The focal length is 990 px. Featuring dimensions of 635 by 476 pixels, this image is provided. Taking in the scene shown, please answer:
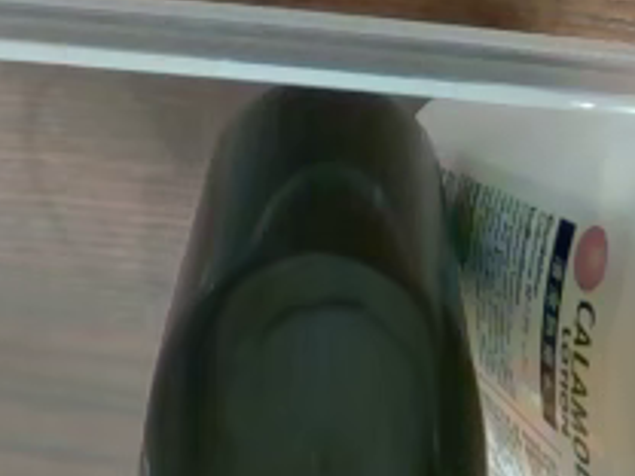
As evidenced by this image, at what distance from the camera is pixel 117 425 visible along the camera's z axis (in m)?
0.20

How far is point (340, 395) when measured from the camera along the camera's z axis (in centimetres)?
8.5

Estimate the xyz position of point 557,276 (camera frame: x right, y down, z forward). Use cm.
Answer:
(2.6, 0.4, 11.2)

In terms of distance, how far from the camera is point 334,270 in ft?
0.30

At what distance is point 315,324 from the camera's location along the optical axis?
8.8 centimetres

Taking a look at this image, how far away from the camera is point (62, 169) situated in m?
0.18

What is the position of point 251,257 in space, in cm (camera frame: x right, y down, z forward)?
(-0.6, 0.2, 9.3)

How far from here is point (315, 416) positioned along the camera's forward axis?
8.4 centimetres

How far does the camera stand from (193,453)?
84 mm

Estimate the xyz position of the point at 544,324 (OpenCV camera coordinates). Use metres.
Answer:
(0.025, 0.010, 0.112)

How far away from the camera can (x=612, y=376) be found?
0.10 meters

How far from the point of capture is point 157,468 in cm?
8.7

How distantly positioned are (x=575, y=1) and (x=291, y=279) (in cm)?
11.4

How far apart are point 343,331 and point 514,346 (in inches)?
1.45

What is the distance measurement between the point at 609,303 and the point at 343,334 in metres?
0.03
